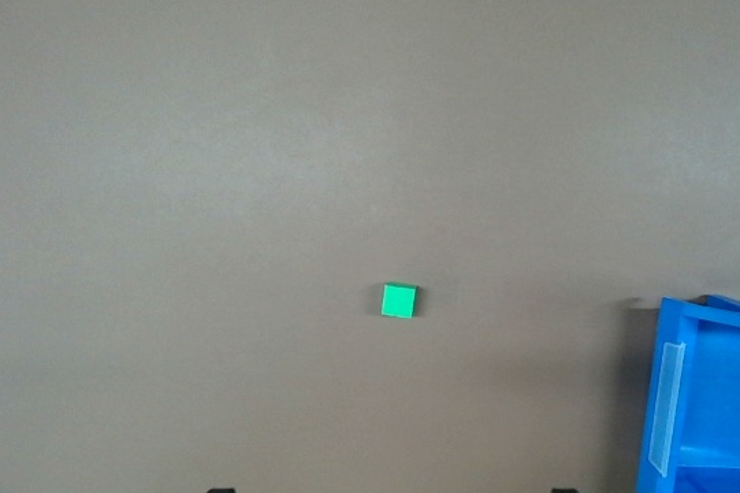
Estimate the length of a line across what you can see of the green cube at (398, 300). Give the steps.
True size ≈ 4.0 cm
Endpoints: (397, 317), (401, 283)
Size in pixels = √((401 - 397)² + (317 - 283)²) = 34 px
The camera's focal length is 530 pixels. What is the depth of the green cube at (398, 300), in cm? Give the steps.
Distance = focal length · true size / size in pixels = 530 · 4.0 / 34 = 62.4 cm
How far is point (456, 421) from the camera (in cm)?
67.7
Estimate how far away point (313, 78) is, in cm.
59.7
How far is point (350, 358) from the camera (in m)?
0.664
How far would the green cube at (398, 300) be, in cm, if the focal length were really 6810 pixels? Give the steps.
Distance = focal length · true size / size in pixels = 6810 · 4.0 / 34 = 801.2 cm
